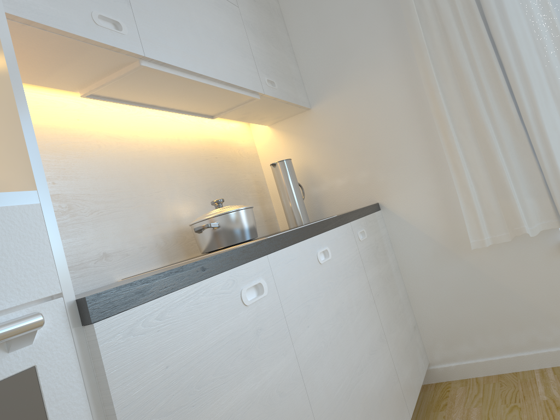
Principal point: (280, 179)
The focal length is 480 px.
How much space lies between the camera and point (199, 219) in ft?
6.01

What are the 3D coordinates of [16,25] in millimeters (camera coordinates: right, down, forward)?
(-575, -335, 1056)

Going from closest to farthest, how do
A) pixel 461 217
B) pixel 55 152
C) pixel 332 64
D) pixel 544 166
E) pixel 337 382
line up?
pixel 337 382 → pixel 55 152 → pixel 544 166 → pixel 461 217 → pixel 332 64

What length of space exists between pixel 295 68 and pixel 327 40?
0.23 metres

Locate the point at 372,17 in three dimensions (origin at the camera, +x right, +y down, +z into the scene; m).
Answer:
(0.48, -0.85, 2.53)

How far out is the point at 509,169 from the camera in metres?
2.21

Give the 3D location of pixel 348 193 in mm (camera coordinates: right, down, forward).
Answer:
(367, 78, 2608)

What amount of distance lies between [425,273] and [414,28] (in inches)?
48.3

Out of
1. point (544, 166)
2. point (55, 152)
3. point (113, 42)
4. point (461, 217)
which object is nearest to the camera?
point (113, 42)

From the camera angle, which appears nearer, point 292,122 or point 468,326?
point 468,326

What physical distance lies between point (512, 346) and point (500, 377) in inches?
6.2

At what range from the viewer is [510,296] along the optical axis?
2301 millimetres

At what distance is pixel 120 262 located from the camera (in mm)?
1604

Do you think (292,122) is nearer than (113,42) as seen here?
No

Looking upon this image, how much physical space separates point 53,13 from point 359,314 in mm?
1348

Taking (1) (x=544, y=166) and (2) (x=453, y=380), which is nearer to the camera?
(1) (x=544, y=166)

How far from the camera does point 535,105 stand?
213 centimetres

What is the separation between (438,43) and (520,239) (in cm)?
101

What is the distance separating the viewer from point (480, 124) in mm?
2244

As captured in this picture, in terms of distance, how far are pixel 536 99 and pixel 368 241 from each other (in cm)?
97

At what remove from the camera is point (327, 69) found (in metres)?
2.64

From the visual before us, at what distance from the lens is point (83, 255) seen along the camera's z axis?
4.85 feet

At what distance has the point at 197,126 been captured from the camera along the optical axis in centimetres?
231
